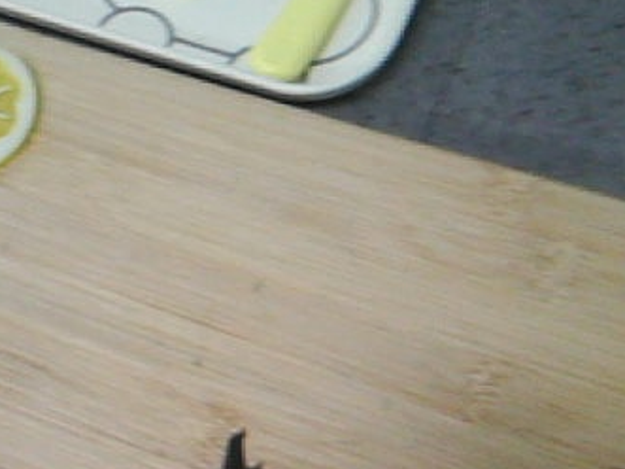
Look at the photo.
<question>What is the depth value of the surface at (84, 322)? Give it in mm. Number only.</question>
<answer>306</answer>
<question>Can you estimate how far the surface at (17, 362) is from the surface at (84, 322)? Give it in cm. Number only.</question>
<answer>2.6</answer>
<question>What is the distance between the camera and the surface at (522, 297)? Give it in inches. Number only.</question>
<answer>12.0</answer>
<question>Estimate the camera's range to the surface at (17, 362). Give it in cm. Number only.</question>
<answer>30.1</answer>
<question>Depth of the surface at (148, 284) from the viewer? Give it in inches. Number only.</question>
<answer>12.2</answer>
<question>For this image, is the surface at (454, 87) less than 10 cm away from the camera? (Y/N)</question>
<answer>N.</answer>
